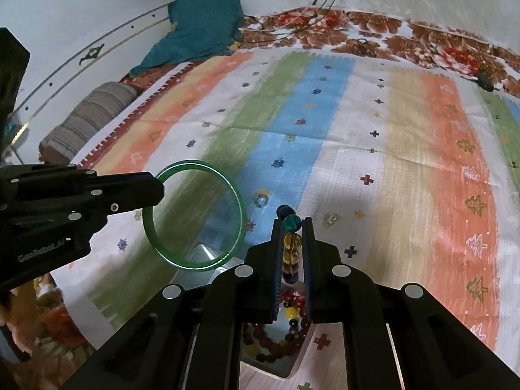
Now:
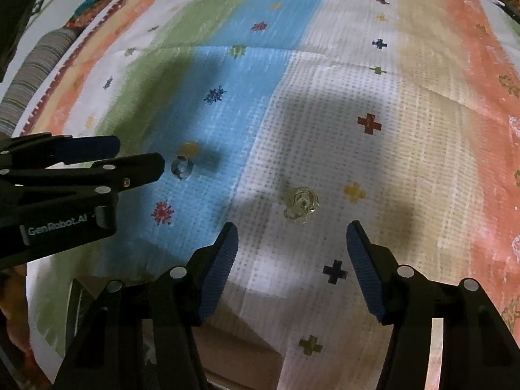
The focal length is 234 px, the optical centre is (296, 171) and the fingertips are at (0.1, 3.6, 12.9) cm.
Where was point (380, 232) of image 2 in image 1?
[373, 234]
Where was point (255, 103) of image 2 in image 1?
[304, 169]
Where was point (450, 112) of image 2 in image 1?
[414, 170]
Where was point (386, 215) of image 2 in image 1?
[376, 225]
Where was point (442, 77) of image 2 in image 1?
[411, 150]
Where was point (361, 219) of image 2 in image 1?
[362, 228]
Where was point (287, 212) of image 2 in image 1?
[324, 224]
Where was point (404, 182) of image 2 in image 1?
[386, 209]
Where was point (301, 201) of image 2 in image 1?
[331, 218]
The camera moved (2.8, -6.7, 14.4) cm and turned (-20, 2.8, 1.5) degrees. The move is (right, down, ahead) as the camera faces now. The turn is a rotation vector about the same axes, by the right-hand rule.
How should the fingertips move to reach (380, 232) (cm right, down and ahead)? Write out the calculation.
In image 1: (373, 234)
Lens distortion: small
With the camera's turn undone = (373, 234) rotated by (20, -2.8, -1.5) degrees = (359, 149)
Parallax in y = 149 − 232 = -83 px
Pixels from centre = 149 − 171 = -22 px
Depth = (focal length × move down − pixels from centre × move ahead) ÷ parallax = (234 × (-6.7) − (-22) × 14.4) ÷ (-83) = (-1567.8 − (-316.8)) ÷ (-83) = -1251 ÷ (-83) = 15.1 cm
Right of the camera ≈ 5.9 cm
Down from the camera ≈ 4.2 cm
From the fingertips = (right, down, depth) − fingertips = (5.9, 4.2, 15.1) − (0.1, 3.6, 12.9) = (5.8, 0.6, 2.2) cm
Would the fingertips close on that exact spot? no
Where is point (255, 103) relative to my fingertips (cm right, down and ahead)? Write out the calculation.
In image 1: (304, 169)
Lens distortion: too large to triangulate
Depth by eye ≈ 19.2 cm
Right of the camera ≈ -3.5 cm
Down from the camera ≈ -5.9 cm
From the fingertips = (right, down, depth) − fingertips = (-3.5, -5.9, 19.2) − (0.1, 3.6, 12.9) = (-3.6, -9.5, 6.3) cm
Would the fingertips close on that exact spot? no
